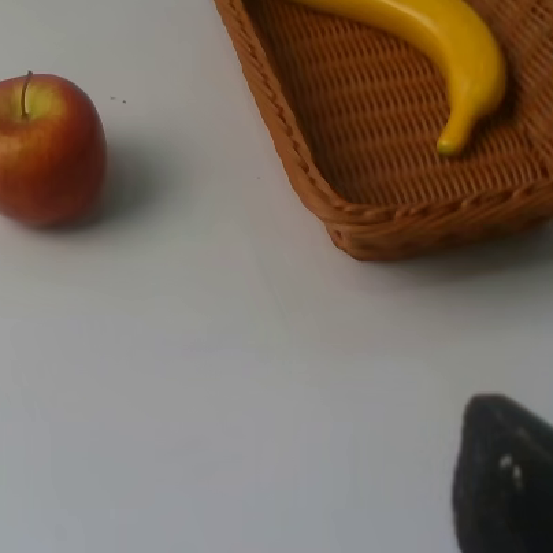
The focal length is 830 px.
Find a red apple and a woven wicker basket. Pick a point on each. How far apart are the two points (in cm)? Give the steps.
Red apple: at (33, 148), depth ≈ 41.3 cm
Woven wicker basket: at (374, 226), depth ≈ 38.0 cm
Offset across the image ≈ 16.6 cm
Depth offset = 41.3 - 38.0 = 3.3 cm
Distance = sqrt(offset across the image^2 + depth offset^2) = sqrt(16.6^2 + 3.3^2) = 16.9 cm
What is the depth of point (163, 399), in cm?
39.8
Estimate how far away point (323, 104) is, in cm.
50.3
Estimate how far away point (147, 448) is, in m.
0.383
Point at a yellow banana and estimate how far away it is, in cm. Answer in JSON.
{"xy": [401, 11], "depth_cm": 51.4}
